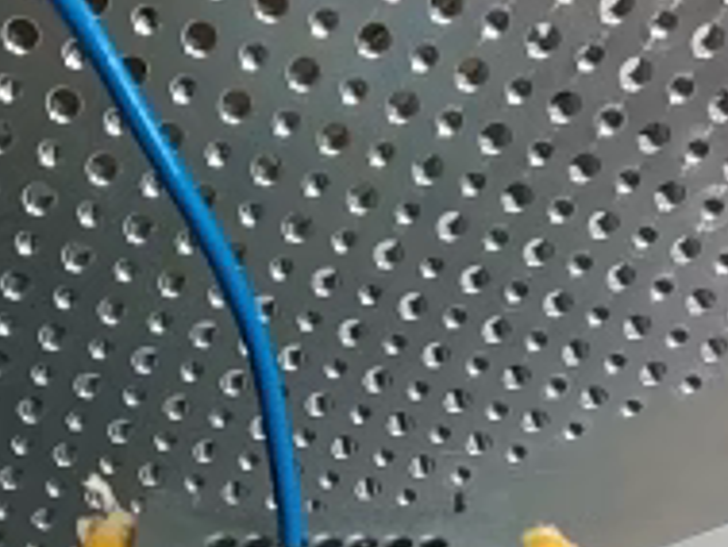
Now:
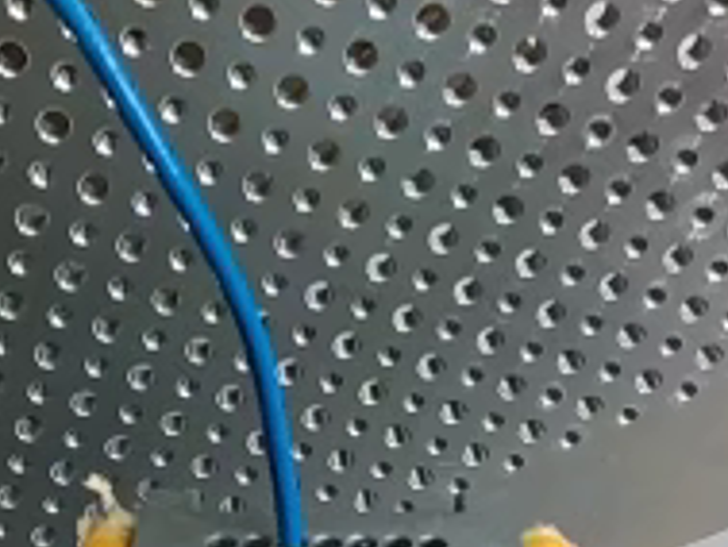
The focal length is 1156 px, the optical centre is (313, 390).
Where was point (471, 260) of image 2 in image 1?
[479, 248]
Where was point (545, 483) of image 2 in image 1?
[547, 475]
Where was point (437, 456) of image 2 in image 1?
[440, 444]
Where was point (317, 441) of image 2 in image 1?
[321, 427]
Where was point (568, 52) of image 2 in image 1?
[581, 39]
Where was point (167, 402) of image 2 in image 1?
[171, 386]
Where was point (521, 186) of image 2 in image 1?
[531, 174]
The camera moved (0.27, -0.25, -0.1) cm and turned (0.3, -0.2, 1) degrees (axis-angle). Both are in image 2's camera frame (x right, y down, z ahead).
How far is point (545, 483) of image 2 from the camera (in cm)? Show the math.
Same point in image 1: (547, 475)
Lens distortion: small
Without the rotation = (547, 475) rotated by (-0.3, 0.2, -1) degrees = (553, 477)
Parallax in x = 553 - 545 = 8 px, too small to triangulate
Depth by eye ~ 39.4 cm
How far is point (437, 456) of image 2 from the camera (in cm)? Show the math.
Same point in image 1: (440, 444)
Lens distortion: small
Without the rotation = (440, 444) rotated by (-0.3, 0.2, -1) degrees = (445, 448)
Parallax in x = 445 - 437 = 8 px, too small to triangulate
Depth by eye ~ 38.2 cm
